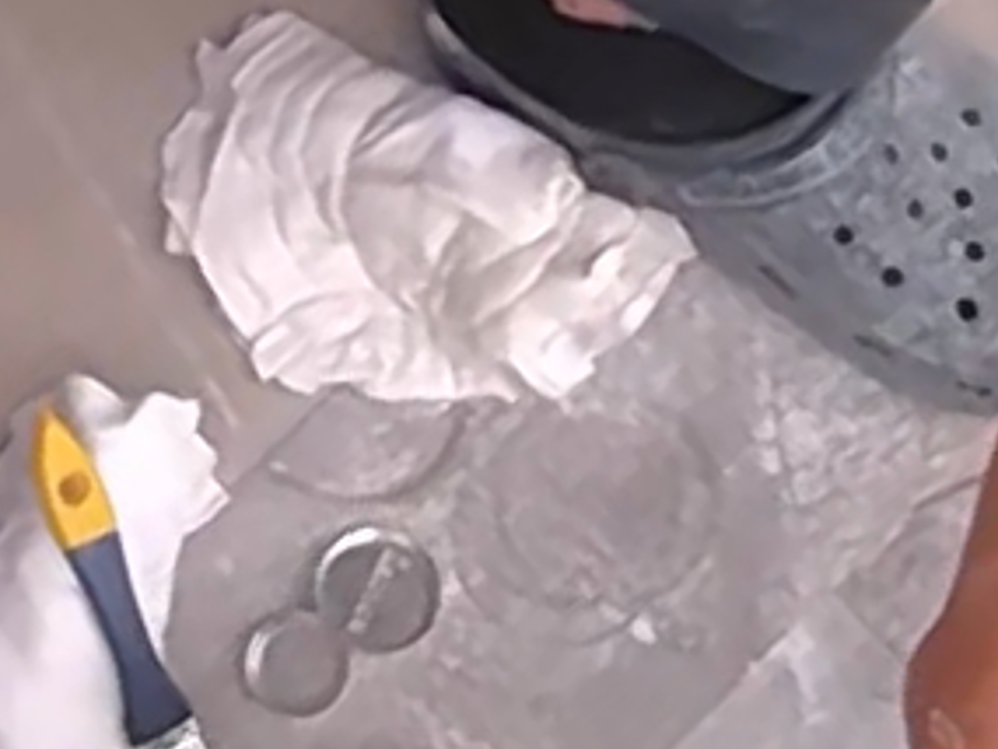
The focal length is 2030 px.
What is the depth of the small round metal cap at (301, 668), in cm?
67.0
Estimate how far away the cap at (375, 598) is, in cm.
67.6
